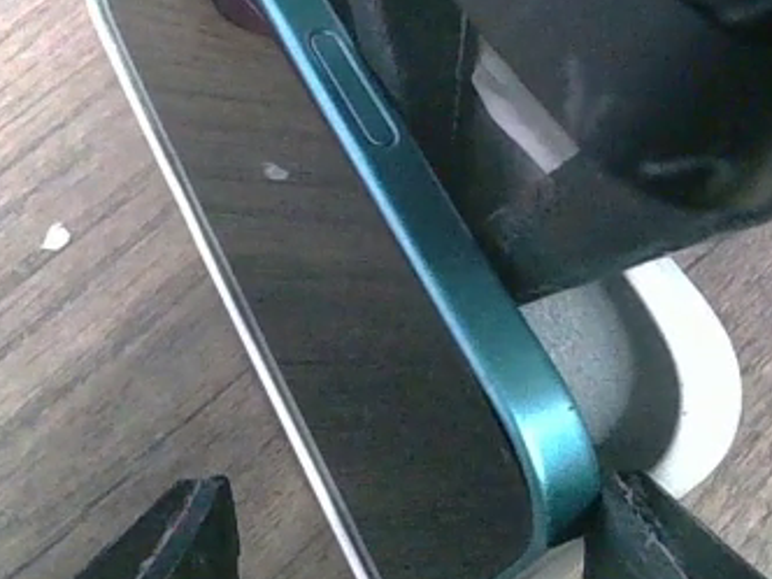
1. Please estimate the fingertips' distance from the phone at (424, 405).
Approximately 0.013 m.
